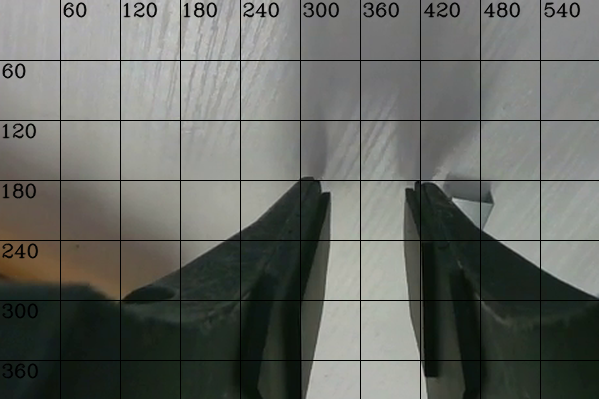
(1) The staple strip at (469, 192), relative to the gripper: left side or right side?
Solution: right
